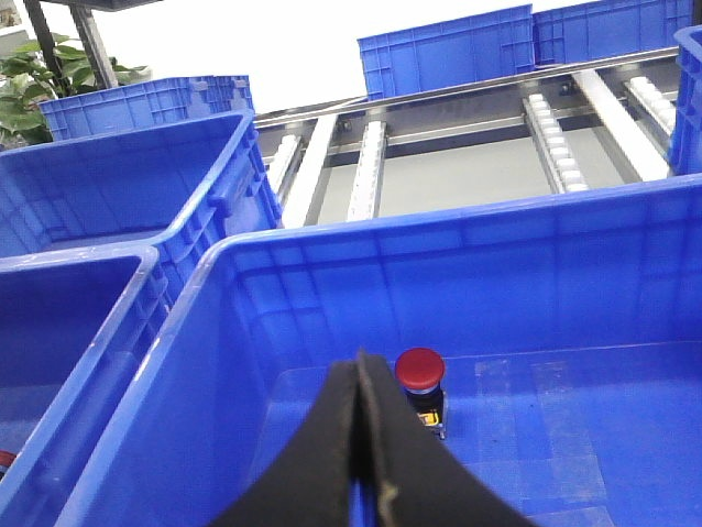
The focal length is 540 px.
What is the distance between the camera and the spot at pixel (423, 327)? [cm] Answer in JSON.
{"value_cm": 50}

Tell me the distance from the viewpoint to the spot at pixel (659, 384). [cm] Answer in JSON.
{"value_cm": 45}

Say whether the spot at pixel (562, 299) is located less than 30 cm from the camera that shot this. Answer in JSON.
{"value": false}

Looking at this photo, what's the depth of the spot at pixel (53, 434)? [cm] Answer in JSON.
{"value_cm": 33}

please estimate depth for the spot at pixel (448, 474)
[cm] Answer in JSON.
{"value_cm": 7}

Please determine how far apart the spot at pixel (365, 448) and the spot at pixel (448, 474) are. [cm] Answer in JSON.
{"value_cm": 2}

